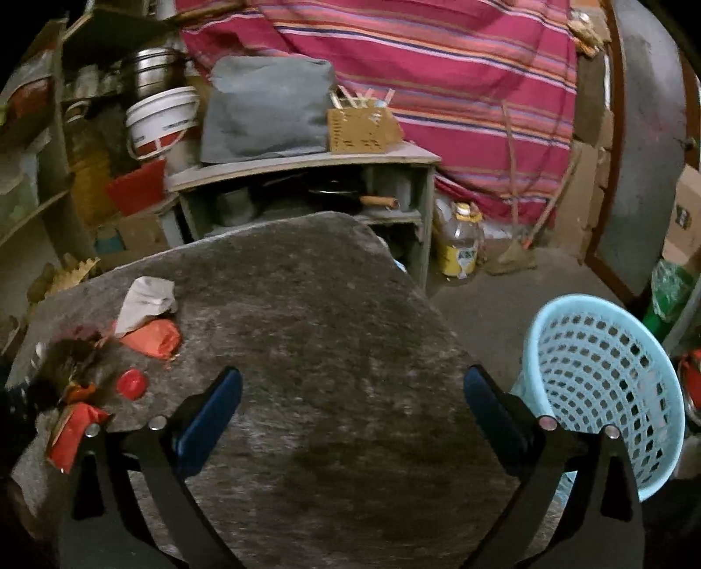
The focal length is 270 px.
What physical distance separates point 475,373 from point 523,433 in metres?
0.037

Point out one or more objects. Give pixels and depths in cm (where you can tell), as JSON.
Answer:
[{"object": "grey bag", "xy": [267, 118], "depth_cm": 63.9}, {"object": "light blue basket", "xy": [614, 377]}, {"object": "low shelf", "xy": [307, 164], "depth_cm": 64.2}]

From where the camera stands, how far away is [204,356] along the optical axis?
0.219 metres

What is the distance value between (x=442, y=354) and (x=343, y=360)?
3.17 inches

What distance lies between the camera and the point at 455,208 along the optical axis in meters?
0.998

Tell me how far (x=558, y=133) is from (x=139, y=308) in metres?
1.695

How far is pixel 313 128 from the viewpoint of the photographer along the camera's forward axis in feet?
2.166

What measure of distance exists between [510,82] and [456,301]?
105.6 centimetres

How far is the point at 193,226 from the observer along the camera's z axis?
2.370 ft

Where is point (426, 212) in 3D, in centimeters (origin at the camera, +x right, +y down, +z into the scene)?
(22.1, -22.2, 76.0)

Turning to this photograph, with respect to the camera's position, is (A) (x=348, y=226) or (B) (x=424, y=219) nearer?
(A) (x=348, y=226)

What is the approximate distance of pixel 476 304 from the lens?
0.989 m

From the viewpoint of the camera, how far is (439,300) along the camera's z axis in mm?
1025

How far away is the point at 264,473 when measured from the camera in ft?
0.452

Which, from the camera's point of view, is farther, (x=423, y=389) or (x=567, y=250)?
(x=567, y=250)

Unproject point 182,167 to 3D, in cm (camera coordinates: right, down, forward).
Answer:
(-62.1, -44.1, 77.3)

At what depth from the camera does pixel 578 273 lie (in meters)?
1.115

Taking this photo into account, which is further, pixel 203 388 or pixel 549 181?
pixel 549 181
